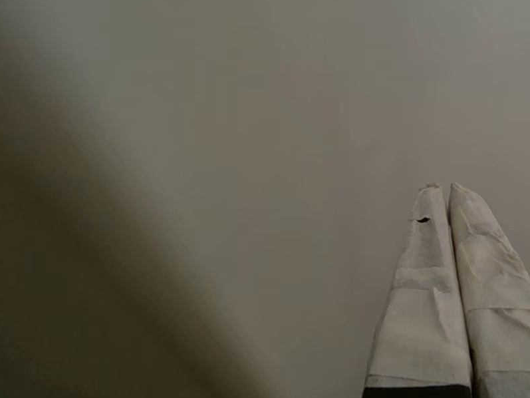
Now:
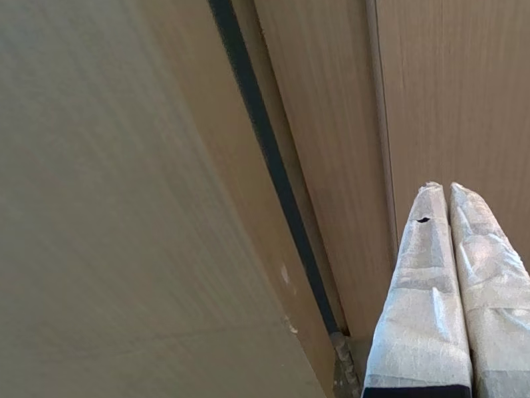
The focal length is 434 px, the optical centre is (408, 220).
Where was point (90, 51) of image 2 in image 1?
out of view
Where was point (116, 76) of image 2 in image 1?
out of view
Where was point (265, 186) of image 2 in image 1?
out of view
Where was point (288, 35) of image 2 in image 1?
out of view
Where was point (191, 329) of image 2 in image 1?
out of view
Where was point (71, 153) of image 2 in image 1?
out of view
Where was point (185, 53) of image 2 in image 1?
out of view
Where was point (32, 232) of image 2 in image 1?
out of view
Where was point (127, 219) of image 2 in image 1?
out of view
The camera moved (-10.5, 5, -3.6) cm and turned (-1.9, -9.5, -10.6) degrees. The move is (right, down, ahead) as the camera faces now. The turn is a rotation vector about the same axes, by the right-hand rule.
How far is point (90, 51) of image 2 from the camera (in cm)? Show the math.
In image 1: out of view, so can't triangulate
Estimated depth: about 17.0 cm
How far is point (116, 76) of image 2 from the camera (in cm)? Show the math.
In image 1: out of view, so can't triangulate
Estimated depth: about 17.8 cm
